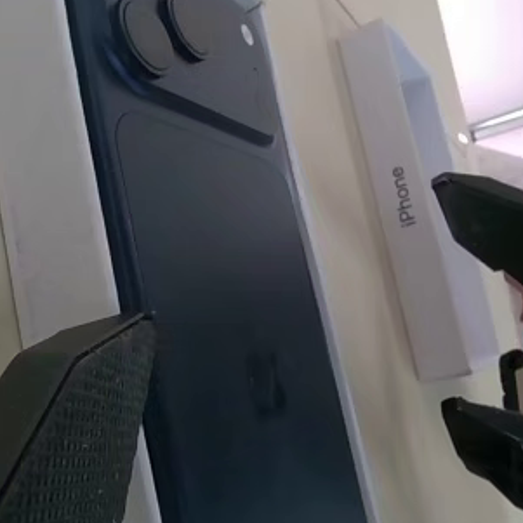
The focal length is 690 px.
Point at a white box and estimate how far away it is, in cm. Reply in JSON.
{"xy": [449, 317], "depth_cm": 35.1}
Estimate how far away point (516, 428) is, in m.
0.180
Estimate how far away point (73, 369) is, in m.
0.074
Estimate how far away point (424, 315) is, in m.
0.359
